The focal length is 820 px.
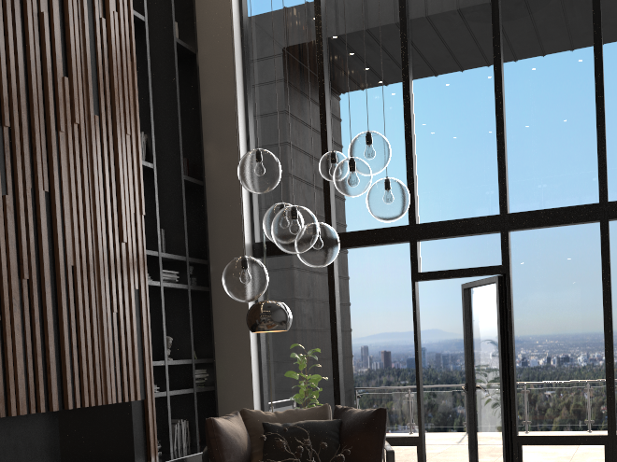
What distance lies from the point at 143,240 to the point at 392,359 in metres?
2.70

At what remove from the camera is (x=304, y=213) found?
407cm

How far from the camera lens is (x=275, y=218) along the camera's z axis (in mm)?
4101

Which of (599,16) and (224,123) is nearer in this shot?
(599,16)

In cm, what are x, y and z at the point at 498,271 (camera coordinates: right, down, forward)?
(176, 38, 769)

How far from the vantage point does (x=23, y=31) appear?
616cm

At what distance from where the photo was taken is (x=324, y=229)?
4.34 m

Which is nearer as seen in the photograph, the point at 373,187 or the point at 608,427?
the point at 373,187

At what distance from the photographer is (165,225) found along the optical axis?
8331mm

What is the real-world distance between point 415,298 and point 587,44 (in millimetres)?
2677

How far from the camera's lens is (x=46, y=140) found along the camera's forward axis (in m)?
6.21

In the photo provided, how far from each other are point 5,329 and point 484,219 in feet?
14.5

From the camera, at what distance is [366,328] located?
8203 mm

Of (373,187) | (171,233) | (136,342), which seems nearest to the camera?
(373,187)

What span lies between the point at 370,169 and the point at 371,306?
431cm

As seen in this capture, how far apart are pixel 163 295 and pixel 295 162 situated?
204 cm

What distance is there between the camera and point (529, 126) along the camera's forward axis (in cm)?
787

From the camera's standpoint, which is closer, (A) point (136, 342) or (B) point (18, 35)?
(B) point (18, 35)

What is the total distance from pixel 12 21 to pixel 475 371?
524 centimetres

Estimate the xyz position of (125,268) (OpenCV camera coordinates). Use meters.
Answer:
(-1.53, 0.31, 6.90)

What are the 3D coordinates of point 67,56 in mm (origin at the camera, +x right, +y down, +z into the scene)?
(-1852, -1316, 6600)

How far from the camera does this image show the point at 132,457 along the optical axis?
6685mm

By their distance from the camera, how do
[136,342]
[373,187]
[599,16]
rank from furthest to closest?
[599,16] > [136,342] > [373,187]
